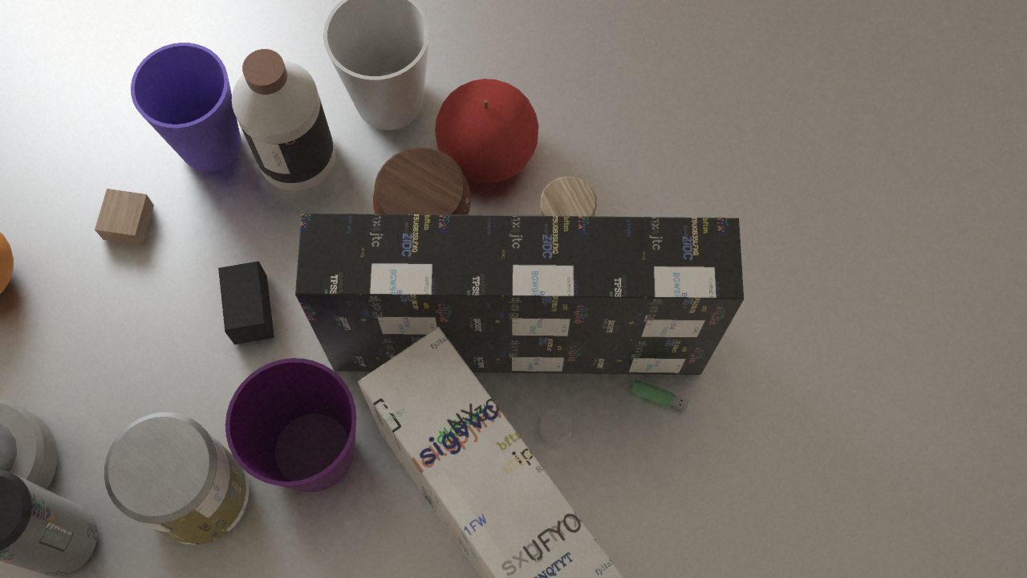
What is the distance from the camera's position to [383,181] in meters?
0.848

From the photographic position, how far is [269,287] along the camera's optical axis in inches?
36.41

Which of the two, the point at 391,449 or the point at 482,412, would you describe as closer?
the point at 482,412

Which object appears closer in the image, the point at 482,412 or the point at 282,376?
the point at 482,412

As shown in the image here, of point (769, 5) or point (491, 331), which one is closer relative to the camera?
point (491, 331)

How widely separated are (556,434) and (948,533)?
0.298 m

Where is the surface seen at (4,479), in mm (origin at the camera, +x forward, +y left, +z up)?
(738, 322, -121)

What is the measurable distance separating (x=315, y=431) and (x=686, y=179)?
0.361 metres

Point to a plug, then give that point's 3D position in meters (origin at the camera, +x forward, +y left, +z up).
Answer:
(659, 395), at (0.883, -0.111, -0.081)

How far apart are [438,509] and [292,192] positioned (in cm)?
30.4

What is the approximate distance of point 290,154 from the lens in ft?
2.931

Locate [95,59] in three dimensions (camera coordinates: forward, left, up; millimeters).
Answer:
(995, 356, 196)

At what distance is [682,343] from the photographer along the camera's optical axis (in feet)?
2.710

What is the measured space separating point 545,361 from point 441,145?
0.190 metres

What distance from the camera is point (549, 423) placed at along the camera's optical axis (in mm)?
872

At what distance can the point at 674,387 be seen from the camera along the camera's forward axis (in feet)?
2.948

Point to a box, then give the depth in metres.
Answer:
(522, 290), 0.737 metres

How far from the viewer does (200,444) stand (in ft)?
2.527

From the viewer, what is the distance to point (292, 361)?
803 millimetres
